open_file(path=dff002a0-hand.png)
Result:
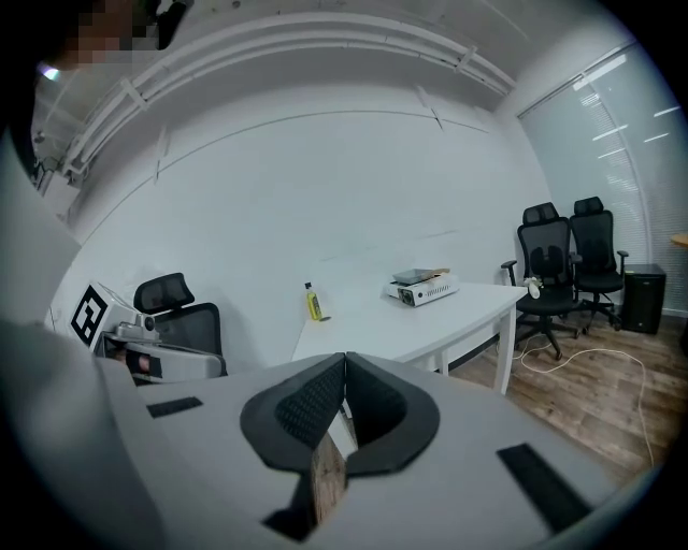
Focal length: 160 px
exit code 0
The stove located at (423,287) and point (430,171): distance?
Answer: 0.97m
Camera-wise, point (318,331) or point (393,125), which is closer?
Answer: point (318,331)
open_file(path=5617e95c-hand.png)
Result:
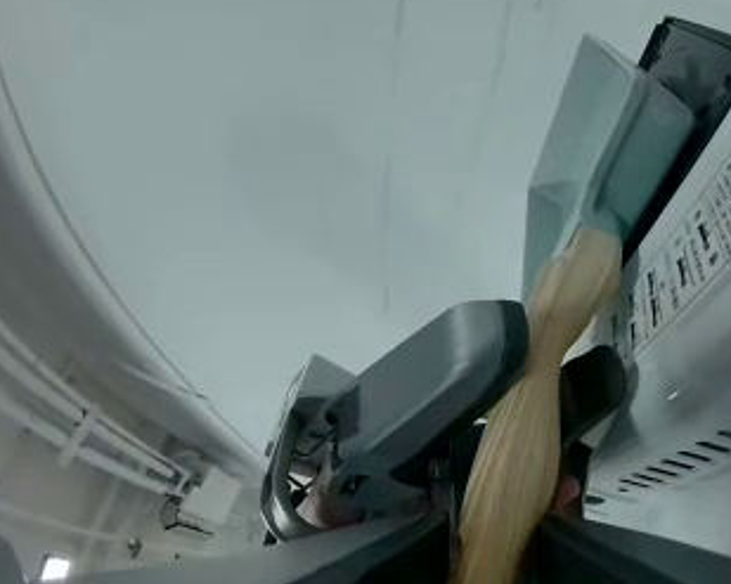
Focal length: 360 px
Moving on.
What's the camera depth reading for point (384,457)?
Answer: 0.12m
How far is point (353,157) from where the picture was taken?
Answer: 0.51m
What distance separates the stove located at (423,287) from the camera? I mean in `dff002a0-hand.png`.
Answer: 0.68m
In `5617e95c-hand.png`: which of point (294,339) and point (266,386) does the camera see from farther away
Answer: point (266,386)
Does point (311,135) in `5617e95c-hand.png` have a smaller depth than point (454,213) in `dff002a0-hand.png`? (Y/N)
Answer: Y
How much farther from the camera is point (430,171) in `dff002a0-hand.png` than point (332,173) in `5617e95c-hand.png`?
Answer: 0.50m
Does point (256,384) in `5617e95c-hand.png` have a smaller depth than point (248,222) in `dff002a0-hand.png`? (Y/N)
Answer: N
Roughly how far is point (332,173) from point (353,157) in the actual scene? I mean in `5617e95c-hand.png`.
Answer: 0.05m
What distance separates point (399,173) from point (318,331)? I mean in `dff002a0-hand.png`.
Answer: 1.13m
